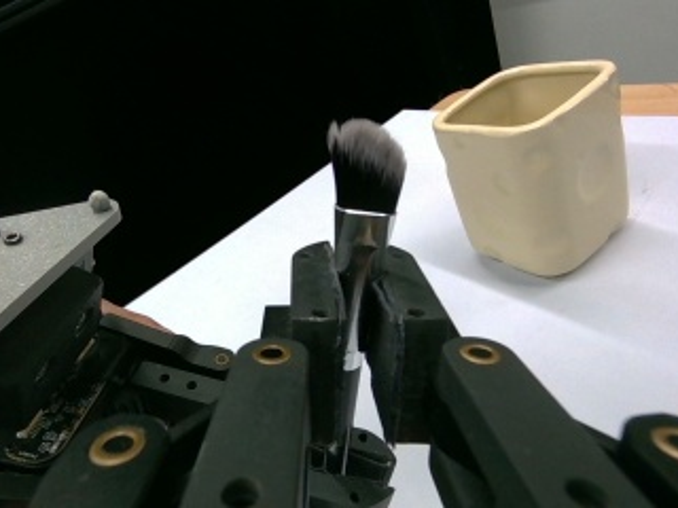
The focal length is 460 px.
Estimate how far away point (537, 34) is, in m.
1.395
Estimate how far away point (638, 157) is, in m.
0.341
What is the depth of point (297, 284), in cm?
9.1
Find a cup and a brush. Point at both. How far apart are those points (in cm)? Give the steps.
Cup: at (528, 132), depth ≈ 22.8 cm
Brush: at (365, 151), depth ≈ 8.4 cm
Gap in the image plane ≈ 10.8 cm
Depth gap = 22.8 − 8.4 = 14.4 cm
Total distance = √(gap in the image plane² + depth gap²) = √(10.8² + 14.4²) = 18.0 cm
